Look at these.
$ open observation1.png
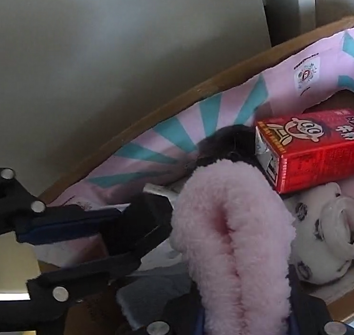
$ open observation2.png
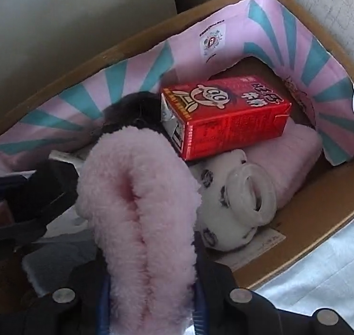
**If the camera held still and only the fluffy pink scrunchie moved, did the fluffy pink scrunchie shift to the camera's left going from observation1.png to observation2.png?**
yes

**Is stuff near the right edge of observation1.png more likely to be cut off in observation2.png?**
no

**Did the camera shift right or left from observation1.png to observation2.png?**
right

